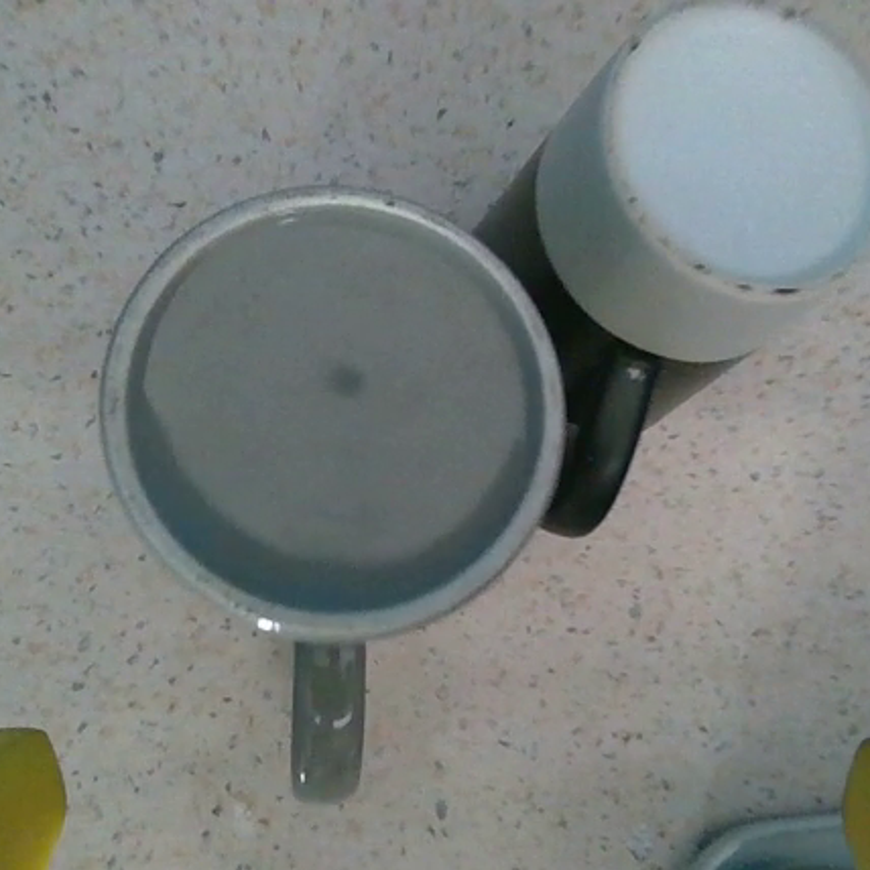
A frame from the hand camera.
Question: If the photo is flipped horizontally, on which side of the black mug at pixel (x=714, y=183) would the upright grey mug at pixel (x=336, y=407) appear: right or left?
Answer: right

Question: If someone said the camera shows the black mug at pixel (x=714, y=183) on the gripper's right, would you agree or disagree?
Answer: agree

